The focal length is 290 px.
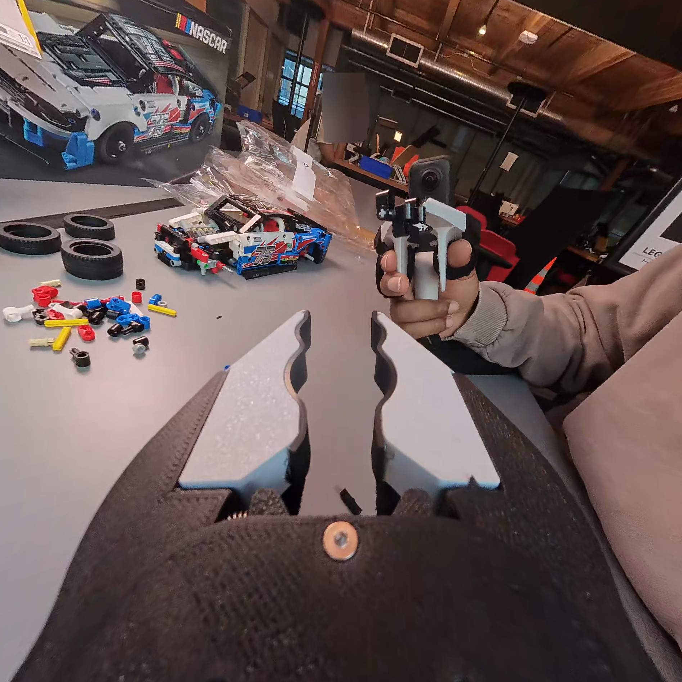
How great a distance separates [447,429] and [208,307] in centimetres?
27.7

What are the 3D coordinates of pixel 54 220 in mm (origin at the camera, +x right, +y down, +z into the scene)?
(-323, -136, 330)

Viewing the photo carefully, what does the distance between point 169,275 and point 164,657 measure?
0.34 metres

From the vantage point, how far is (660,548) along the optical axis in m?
0.18

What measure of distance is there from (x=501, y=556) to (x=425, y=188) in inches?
12.86

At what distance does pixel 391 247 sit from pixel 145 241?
12.04 inches

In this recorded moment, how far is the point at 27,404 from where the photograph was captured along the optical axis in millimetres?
164

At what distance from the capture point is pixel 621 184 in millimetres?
4917

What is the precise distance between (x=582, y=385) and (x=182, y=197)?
64.3cm

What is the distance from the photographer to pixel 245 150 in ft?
1.62

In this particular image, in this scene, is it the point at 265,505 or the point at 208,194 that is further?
the point at 208,194

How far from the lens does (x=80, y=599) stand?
4.6 centimetres

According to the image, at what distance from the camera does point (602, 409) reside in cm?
26.7

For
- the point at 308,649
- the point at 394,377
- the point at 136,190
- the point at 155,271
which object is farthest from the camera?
the point at 136,190

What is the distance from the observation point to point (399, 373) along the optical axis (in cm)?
9.4

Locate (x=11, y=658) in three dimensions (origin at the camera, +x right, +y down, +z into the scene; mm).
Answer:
(-111, 107, 98)

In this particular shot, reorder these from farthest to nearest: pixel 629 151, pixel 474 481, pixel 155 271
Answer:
pixel 629 151 → pixel 155 271 → pixel 474 481

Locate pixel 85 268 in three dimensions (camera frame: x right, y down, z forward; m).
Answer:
(-0.226, -0.065, 0.260)

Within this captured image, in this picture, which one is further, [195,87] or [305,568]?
[195,87]

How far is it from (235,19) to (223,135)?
6064 mm

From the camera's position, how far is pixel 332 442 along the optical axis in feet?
0.69

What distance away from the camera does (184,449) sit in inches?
2.74

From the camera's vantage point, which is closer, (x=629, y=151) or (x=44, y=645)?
(x=44, y=645)
